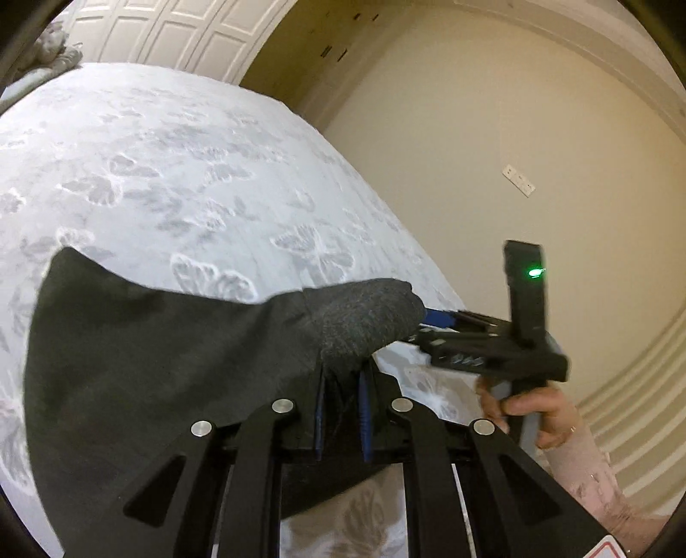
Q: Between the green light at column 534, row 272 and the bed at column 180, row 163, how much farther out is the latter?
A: Approximately 17.4cm.
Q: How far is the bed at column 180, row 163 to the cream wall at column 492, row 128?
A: Approximately 177.5cm.
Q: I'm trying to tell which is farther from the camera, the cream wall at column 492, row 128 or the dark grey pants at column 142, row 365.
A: The cream wall.
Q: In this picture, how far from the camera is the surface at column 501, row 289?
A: Approximately 136.9cm.
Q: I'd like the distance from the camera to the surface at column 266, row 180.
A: Approximately 44.8cm.
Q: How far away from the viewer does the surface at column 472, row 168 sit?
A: Approximately 144.3cm.
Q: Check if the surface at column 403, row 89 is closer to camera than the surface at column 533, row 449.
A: Nope.
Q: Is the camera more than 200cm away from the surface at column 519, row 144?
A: Nope.
